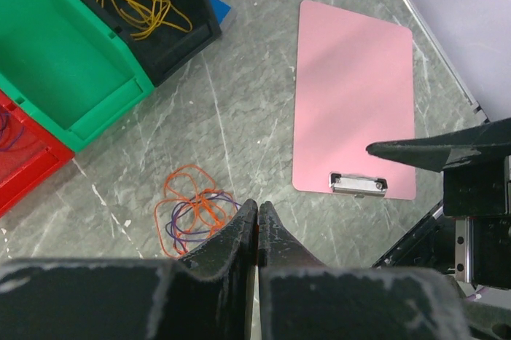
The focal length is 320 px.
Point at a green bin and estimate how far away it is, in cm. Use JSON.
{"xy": [42, 46], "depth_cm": 38.8}
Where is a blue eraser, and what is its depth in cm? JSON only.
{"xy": [224, 12], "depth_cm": 44.5}
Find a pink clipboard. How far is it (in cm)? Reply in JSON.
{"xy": [353, 96], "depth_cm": 50.9}
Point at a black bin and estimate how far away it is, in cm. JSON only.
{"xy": [162, 52], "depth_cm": 38.7}
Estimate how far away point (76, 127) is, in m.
0.346
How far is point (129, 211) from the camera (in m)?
0.392
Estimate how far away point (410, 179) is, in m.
0.517
